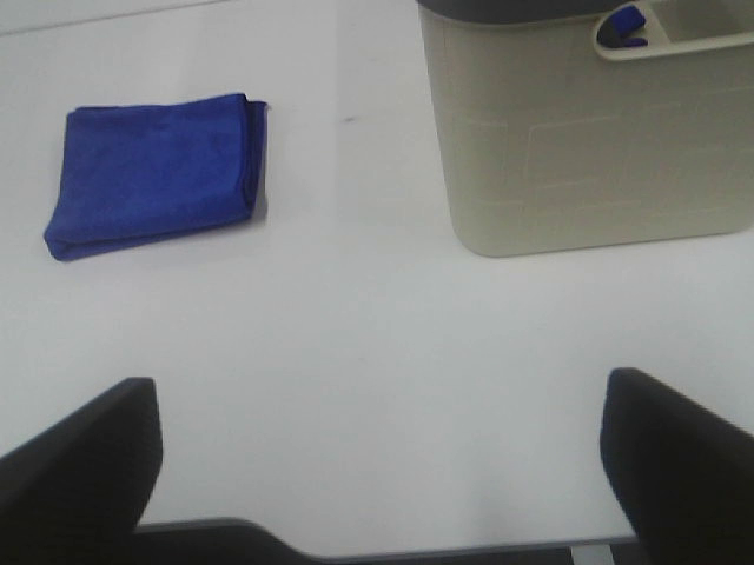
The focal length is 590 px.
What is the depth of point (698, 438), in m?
0.090
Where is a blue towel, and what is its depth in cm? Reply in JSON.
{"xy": [153, 173], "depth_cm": 47.8}
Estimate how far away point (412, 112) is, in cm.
51.5
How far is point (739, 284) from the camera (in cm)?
38.0
